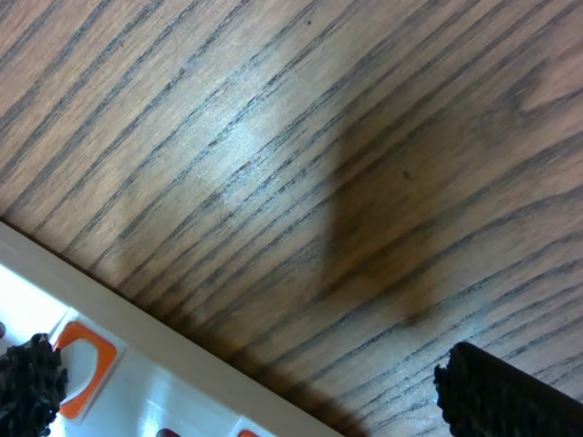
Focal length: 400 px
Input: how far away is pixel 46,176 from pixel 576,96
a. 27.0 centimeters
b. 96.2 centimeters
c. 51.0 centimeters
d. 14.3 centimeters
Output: d
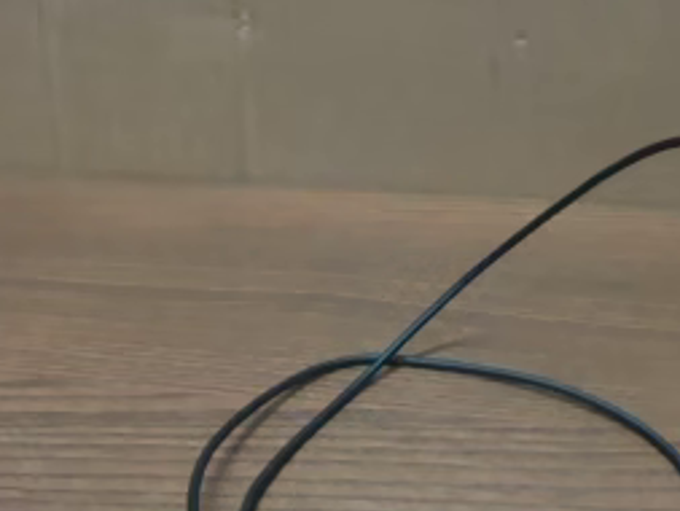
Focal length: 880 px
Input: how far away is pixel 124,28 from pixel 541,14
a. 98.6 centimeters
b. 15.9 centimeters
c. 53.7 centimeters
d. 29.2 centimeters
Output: d
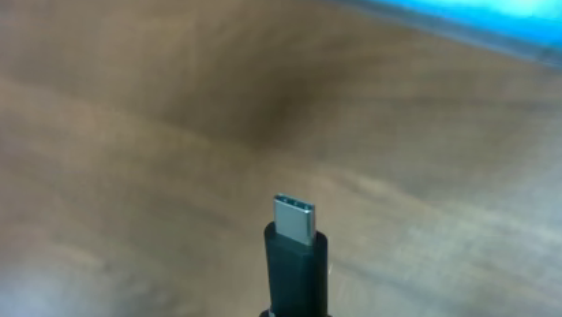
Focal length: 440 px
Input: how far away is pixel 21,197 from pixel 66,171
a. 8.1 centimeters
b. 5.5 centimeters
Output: a
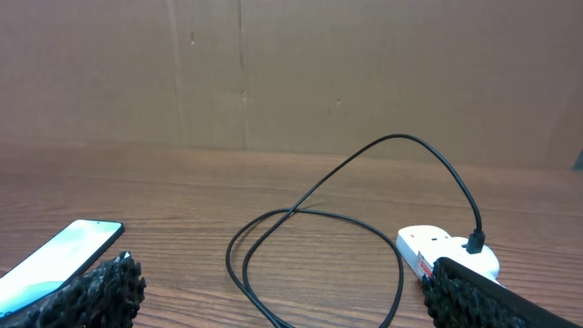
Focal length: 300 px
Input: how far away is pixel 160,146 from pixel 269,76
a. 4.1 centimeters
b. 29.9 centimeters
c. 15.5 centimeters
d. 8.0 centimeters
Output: b
